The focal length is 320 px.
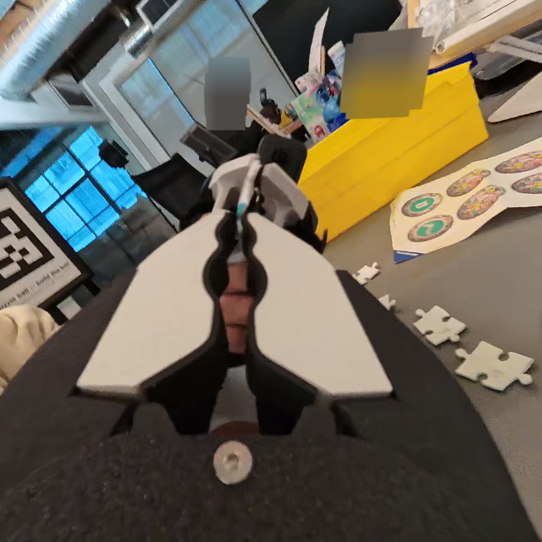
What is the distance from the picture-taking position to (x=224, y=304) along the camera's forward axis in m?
0.22

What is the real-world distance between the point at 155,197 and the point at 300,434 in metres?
1.32

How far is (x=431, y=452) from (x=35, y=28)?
13.280 feet

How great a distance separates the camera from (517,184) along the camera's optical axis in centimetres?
32.4

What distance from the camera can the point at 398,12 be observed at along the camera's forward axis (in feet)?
9.66

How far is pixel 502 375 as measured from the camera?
7.93 inches

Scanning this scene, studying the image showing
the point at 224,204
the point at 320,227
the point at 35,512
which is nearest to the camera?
the point at 35,512

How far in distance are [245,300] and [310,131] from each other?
4.673 feet

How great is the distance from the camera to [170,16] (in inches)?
143.97

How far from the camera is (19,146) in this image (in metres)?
3.96

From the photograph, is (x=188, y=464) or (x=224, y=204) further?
(x=224, y=204)

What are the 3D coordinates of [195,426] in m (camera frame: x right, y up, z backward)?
(-0.066, -0.127, -0.273)

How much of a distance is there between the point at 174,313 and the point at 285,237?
0.156ft

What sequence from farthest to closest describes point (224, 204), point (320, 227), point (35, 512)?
1. point (320, 227)
2. point (224, 204)
3. point (35, 512)

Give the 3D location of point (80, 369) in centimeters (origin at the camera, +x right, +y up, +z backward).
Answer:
(-4.0, -2.0, -6.4)

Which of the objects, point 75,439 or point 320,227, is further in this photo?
point 320,227

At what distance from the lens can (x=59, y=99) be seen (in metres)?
3.71

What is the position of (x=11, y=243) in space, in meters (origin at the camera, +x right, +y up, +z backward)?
(-0.582, 0.061, -0.647)

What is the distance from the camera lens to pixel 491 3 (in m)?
0.37

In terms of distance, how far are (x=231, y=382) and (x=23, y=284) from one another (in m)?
0.59

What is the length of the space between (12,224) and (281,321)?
83.9 cm

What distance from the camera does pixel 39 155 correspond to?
4301mm
